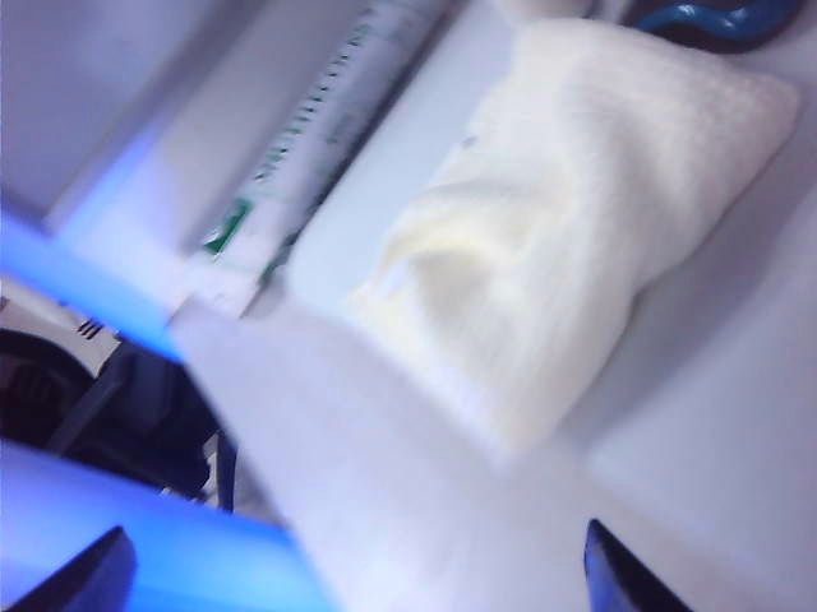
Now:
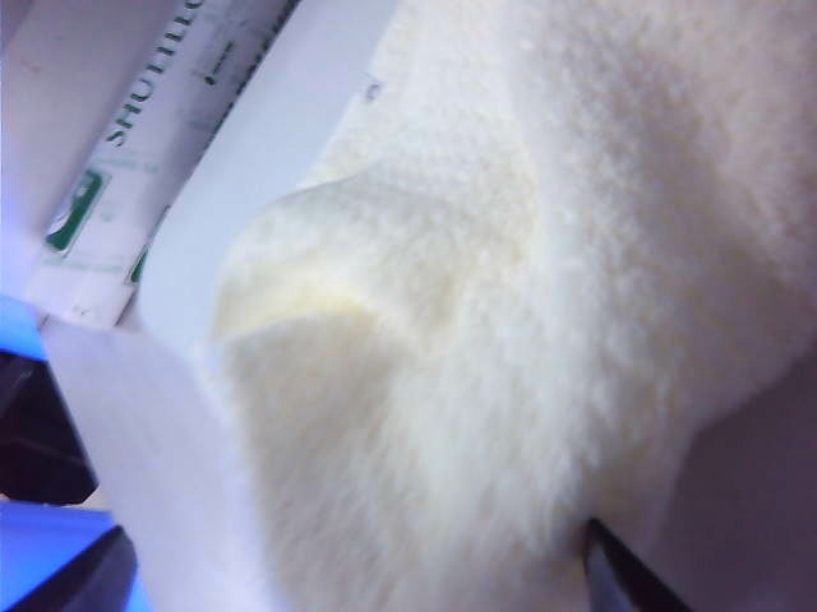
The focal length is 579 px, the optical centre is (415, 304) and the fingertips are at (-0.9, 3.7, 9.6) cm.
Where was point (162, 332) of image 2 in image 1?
[309, 296]
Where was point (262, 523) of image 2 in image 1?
[429, 332]
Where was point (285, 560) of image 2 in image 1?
[443, 347]
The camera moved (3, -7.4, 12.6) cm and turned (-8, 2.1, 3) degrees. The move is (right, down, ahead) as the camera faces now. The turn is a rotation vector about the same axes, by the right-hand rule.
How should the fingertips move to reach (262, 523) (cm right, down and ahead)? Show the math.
In image 1: (429, 332)
Lens distortion: small
Without the rotation = (429, 332) rotated by (8, -2.1, -3) degrees = (407, 251)
Disparity in y = 251 - 523 = -272 px
Pixels from centre = 251 - 304 = -53 px
Depth = (focal length × move down - pixels from centre × move ahead) / disparity = (579 × (-7.4) - (-53) × 12.6) / (-272) = (-4284.6 - (-667.8)) / (-272) = -3616.8 / (-272) = 13.3 cm
Right of the camera = (x - centre x) × depth / focal length = (262 - 415) × 13.3 / 579 = -3.5 cm
Down from the camera = (y - centre y) × depth / focal length = (523 - 304) × 13.3 / 579 = 5.0 cm
Offset = (right, down, depth) - fingertips = (-3.5, 5.0, 13.3) - (-0.9, 3.7, 9.6) = (-2.6, 1.3, 3.7) cm
Between the fingers? no
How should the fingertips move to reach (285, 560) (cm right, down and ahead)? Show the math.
In image 1: (443, 347)
Lens distortion: small
Without the rotation = (443, 347) rotated by (8, -2.1, -3) degrees = (422, 265)
Disparity in y = 265 - 560 = -295 px
Pixels from centre = 265 - 304 = -39 px
Depth = (focal length × move down - pixels from centre × move ahead) / disparity = (579 × (-7.4) - (-39) × 12.6) / (-295) = (-4284.6 - (-491.4)) / (-295) = -3793.2 / (-295) = 12.9 cm
Right of the camera = (x - centre x) × depth / focal length = (285 - 415) × 12.9 / 579 = -2.9 cm
Down from the camera = (y - centre y) × depth / focal length = (560 - 304) × 12.9 / 579 = 5.7 cm
Offset = (right, down, depth) - fingertips = (-2.9, 5.7, 12.9) - (-0.9, 3.7, 9.6) = (-2.0, 2.0, 3.3) cm
Between the fingers? no
